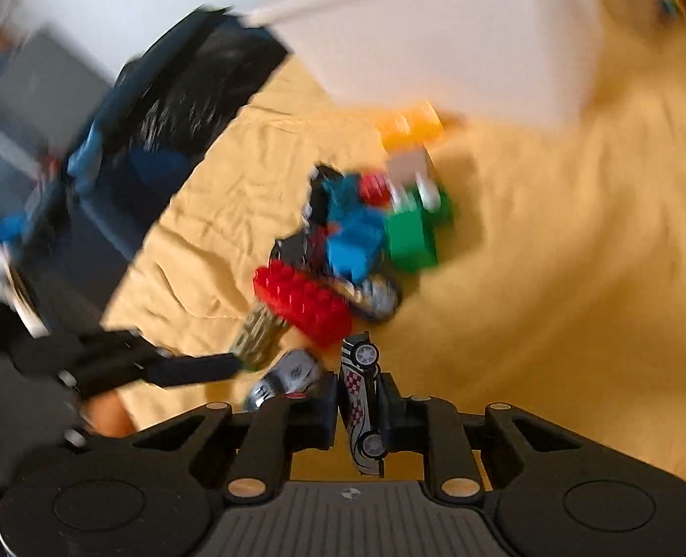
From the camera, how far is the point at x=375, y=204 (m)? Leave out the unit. 0.231
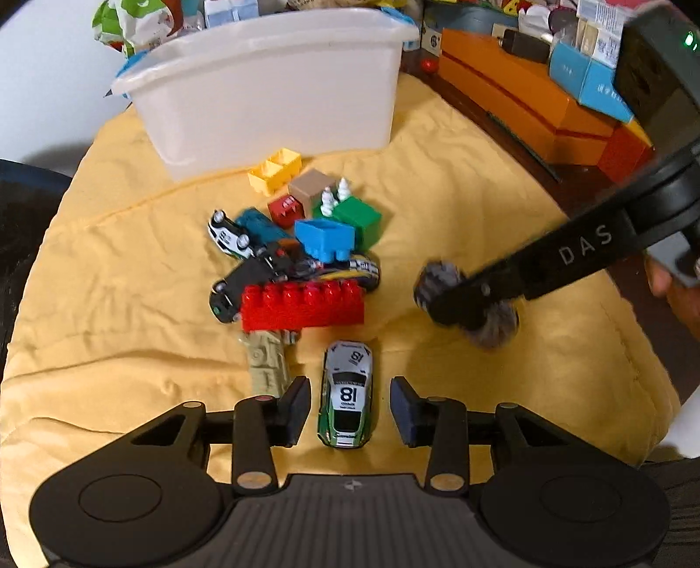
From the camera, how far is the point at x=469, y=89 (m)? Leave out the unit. 0.455
